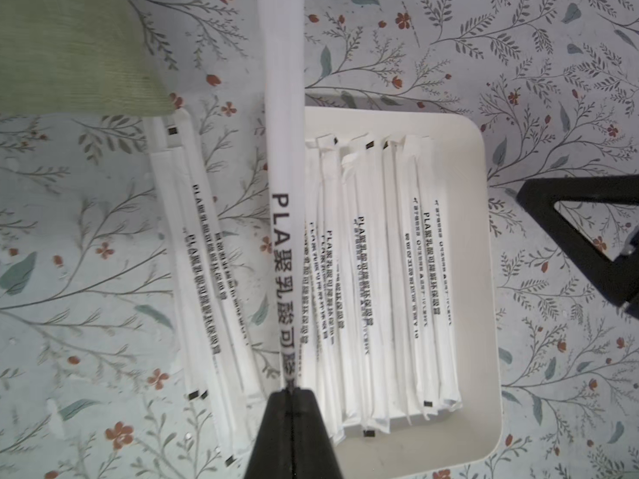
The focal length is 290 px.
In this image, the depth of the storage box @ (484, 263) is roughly 262 millimeters.
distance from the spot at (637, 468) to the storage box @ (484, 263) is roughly 304 millimeters
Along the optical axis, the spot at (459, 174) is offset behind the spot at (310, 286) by 40 millimeters.
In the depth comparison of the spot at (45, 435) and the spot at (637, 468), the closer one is the spot at (45, 435).
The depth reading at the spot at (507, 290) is 300 millimeters.
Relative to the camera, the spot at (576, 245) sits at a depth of 179 millimeters.
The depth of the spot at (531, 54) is 324 millimeters.
